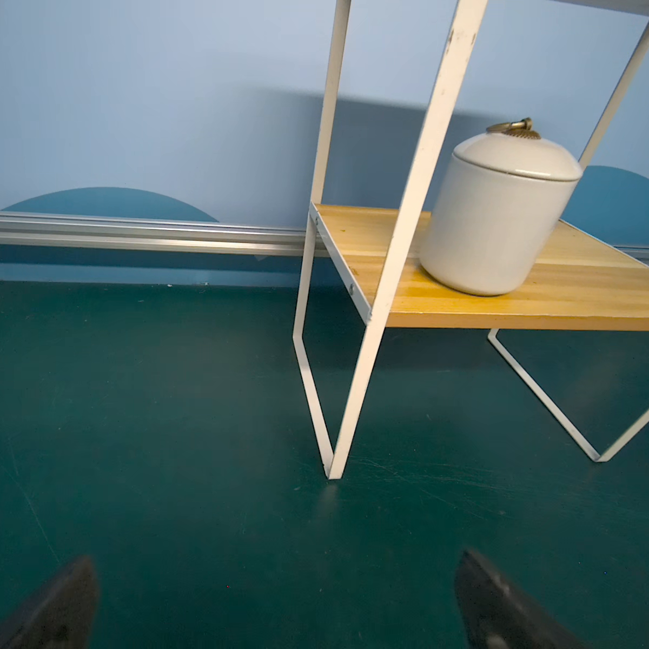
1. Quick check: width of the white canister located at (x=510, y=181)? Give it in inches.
Roughly 2.8 inches.
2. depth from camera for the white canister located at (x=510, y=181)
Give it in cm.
The camera is 20.5 centimetres from the white canister located at (x=510, y=181).
